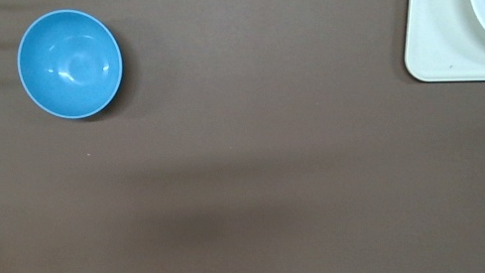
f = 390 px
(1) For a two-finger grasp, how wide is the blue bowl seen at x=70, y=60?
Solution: 12.9 centimetres.
